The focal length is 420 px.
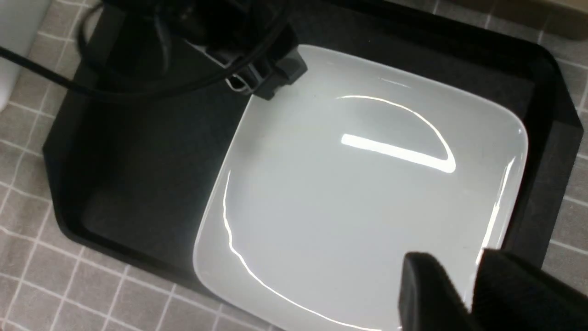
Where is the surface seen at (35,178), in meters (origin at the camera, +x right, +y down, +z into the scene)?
(-0.261, 0.005, 0.409)

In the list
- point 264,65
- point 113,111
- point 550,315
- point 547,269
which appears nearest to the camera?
point 550,315

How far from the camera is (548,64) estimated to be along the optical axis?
1.185ft

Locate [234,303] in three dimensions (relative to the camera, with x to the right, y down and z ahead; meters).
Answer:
(-0.059, 0.113, 0.363)

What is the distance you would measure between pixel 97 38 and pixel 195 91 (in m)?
0.101

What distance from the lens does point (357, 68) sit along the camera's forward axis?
0.379 meters

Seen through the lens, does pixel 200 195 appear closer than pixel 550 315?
No

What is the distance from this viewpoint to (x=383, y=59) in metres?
0.384

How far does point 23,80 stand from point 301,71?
0.985 feet

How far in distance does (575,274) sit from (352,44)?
277mm

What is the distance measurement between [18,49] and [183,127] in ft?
0.608

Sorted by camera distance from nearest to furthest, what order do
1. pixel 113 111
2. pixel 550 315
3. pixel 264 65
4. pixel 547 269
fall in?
pixel 550 315, pixel 264 65, pixel 547 269, pixel 113 111

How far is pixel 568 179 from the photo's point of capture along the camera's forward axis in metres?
0.331

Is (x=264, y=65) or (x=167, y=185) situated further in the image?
(x=167, y=185)

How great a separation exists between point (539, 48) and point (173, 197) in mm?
353

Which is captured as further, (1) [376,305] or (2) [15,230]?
(2) [15,230]

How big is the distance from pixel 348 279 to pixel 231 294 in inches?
4.05

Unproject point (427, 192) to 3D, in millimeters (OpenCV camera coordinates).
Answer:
(108, 17, 362)

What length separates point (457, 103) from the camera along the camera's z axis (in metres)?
0.366

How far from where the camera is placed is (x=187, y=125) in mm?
397

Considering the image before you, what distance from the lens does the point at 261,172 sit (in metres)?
0.381

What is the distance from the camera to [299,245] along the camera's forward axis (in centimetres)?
36.9

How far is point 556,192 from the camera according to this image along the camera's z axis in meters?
0.331
